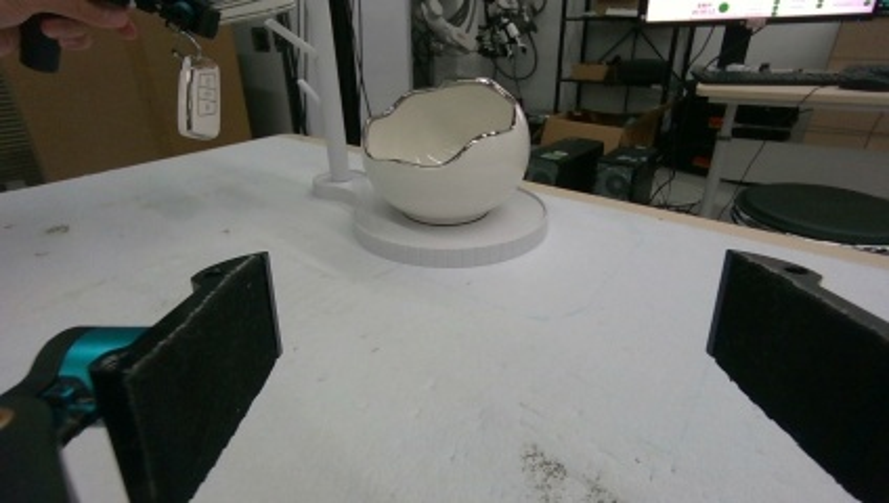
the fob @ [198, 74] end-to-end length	6.4 cm
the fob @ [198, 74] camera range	35.0 cm
